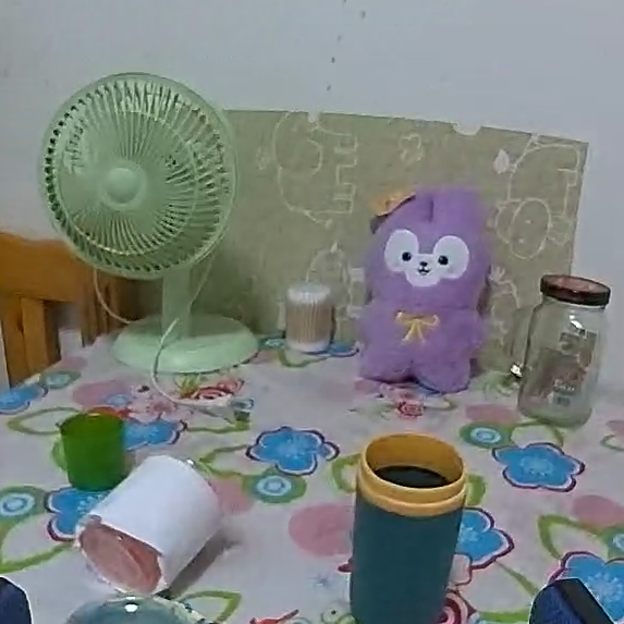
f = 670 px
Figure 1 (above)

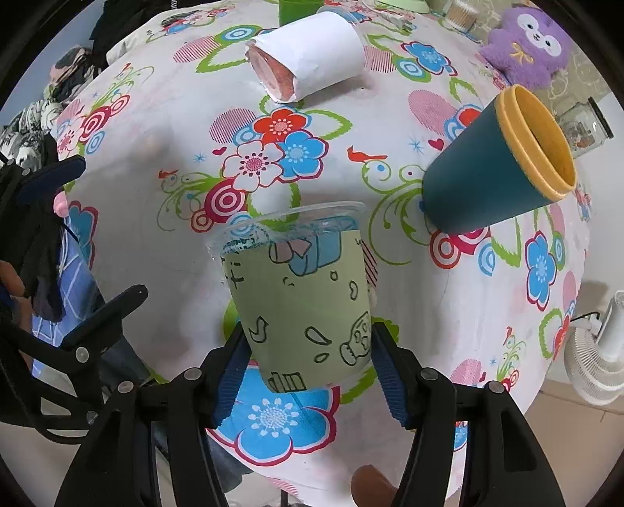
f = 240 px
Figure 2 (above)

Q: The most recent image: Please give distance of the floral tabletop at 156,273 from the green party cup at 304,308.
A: around 11.8 centimetres
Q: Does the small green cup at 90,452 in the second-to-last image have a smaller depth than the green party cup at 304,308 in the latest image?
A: no
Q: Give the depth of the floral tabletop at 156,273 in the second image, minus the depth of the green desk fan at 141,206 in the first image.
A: -48.9 centimetres
